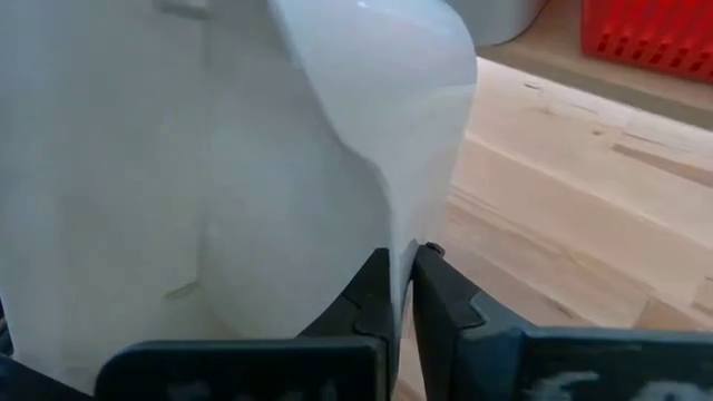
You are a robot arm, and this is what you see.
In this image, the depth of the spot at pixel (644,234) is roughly 268 mm.
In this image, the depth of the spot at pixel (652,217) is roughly 271 mm.
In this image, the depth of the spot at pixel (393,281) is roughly 84 mm.
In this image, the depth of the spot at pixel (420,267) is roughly 89 mm.
